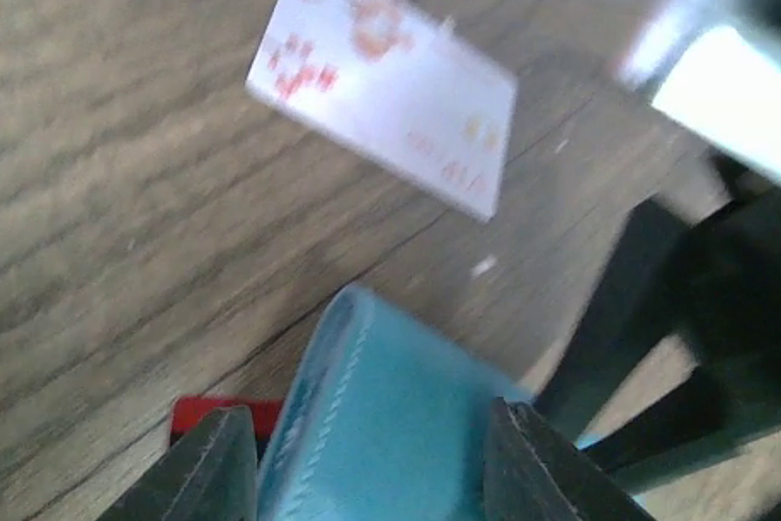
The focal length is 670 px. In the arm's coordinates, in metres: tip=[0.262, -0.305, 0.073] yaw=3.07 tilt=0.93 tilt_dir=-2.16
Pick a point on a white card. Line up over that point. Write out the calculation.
White card: at (351, 60)
Going straight down, the gripper lands at: (215, 441)
Gap right in the picture ≈ 0.032 m
Gap up in the picture ≈ 0.102 m
Picture right, in the arm's axes = (cos(yaw), sin(yaw)) = (cos(3.07), sin(3.07)) = (-0.997, 0.072)
Picture up, in the arm's axes = (-sin(yaw), cos(yaw)) = (-0.072, -0.997)
Move = gap right × picture right + gap up × picture up = 0.032 × (-0.997, 0.072) + 0.102 × (-0.072, -0.997) = (-0.039, -0.099) m
Target = tip + move = (0.262, -0.305) + (-0.039, -0.099) = (0.223, -0.404) m
Distance to move = √((-0.039)² + (-0.099)²) = 0.106 m
Lined up before the move (within 0.02 m)? 0.106 ≥ 0.02, so no
